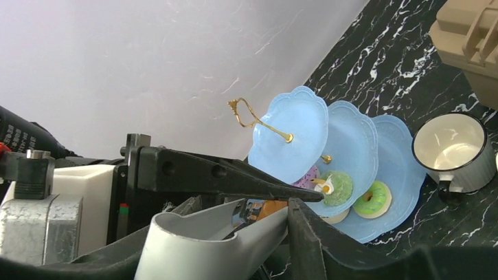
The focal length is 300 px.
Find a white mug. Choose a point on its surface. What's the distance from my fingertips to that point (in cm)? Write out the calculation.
Where the fingertips would meet: at (242, 203), depth ~ 14.9 cm
White mug: at (453, 148), depth ~ 39.3 cm
Forward = object depth - fingertip depth = 39.3 - 14.9 = 24.4 cm
Right of the fingertips ~ 26.7 cm
Down from the fingertips ~ -4.4 cm
Straight-line distance = sqrt(forward**2 + right**2 + down**2) = sqrt(24.4**2 + 26.7**2 + (-4.4)**2) = 36.4 cm
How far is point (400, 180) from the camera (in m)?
0.513
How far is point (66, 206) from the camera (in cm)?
11.3
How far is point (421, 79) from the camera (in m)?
0.567
